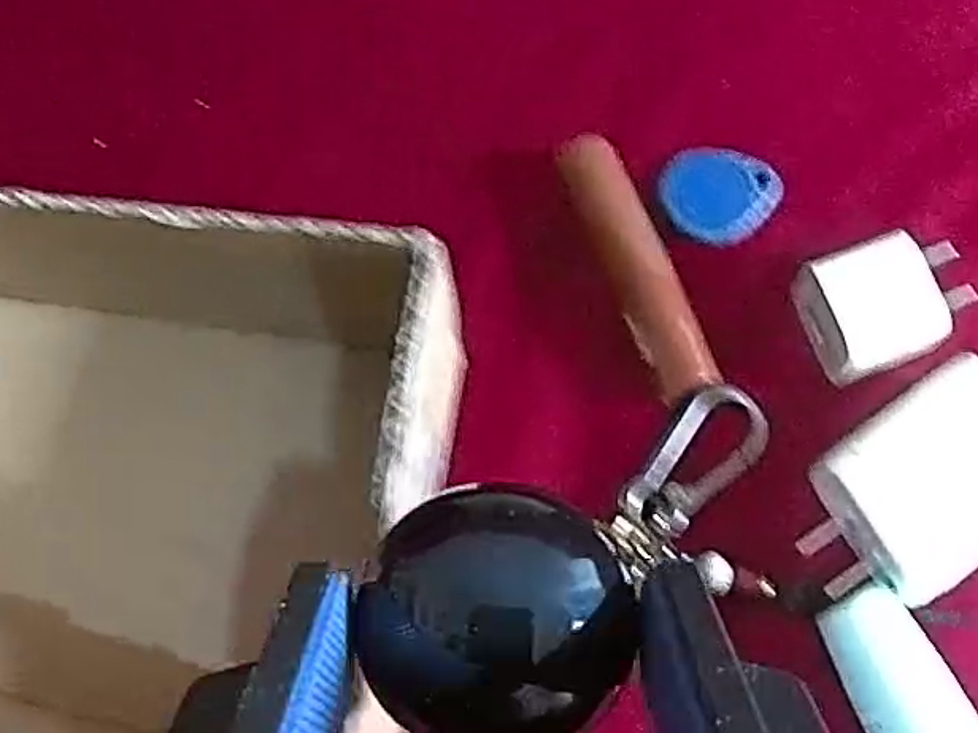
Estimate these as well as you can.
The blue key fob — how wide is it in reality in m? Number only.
0.037
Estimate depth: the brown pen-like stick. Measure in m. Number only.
0.247
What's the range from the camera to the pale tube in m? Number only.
0.201
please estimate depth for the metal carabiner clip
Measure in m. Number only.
0.245
